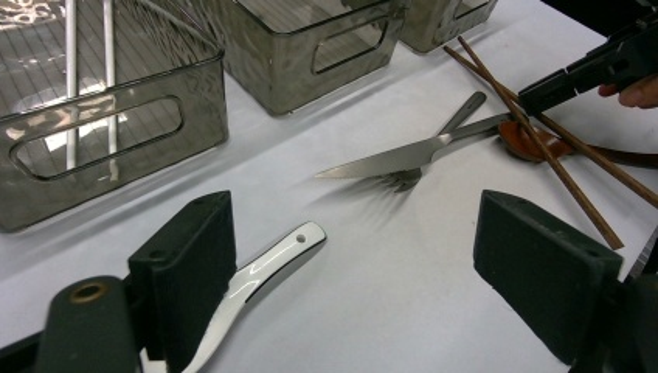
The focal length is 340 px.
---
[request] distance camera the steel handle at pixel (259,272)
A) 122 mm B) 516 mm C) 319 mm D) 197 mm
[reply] D) 197 mm
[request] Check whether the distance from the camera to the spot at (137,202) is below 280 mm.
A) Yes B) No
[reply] A) Yes
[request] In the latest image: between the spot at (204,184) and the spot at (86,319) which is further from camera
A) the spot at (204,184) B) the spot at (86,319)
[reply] A) the spot at (204,184)
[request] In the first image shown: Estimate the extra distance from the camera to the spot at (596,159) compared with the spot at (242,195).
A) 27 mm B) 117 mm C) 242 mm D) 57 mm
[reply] D) 57 mm
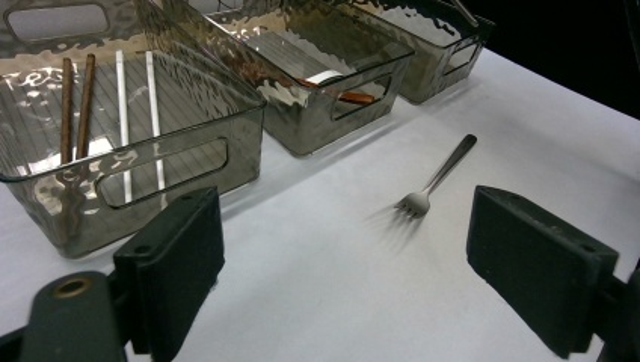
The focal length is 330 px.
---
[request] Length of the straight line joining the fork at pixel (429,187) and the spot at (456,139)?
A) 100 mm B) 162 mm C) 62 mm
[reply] A) 100 mm
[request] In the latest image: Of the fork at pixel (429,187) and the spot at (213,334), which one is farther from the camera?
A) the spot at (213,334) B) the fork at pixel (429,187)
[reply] B) the fork at pixel (429,187)
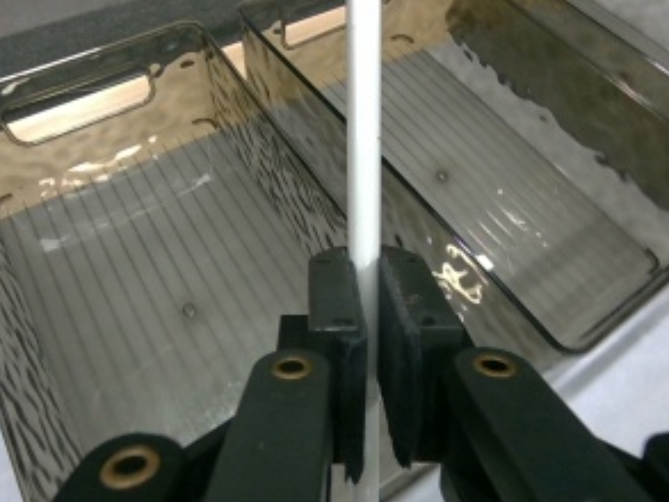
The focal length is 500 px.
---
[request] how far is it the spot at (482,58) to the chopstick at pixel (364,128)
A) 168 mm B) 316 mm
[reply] B) 316 mm
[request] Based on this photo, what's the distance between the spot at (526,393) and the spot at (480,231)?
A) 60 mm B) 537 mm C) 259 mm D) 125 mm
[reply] C) 259 mm
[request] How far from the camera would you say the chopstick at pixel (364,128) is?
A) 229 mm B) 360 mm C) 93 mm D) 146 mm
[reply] C) 93 mm
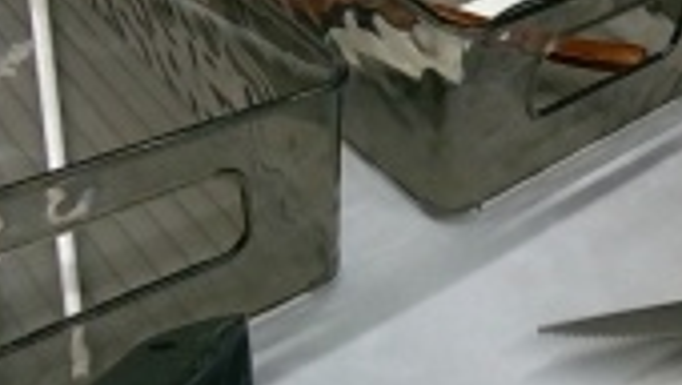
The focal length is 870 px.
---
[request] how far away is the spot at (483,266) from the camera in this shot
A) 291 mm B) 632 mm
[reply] A) 291 mm
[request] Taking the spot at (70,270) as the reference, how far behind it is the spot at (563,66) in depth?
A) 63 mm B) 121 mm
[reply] A) 63 mm
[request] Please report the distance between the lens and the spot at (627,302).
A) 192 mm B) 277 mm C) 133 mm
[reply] B) 277 mm
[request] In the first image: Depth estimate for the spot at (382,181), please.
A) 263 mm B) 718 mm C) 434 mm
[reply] A) 263 mm
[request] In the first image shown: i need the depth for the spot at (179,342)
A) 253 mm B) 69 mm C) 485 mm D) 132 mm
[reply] B) 69 mm
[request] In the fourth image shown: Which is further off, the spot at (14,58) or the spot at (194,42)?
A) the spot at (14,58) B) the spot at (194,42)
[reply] A) the spot at (14,58)
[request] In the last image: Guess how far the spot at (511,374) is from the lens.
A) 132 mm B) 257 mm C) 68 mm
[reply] B) 257 mm
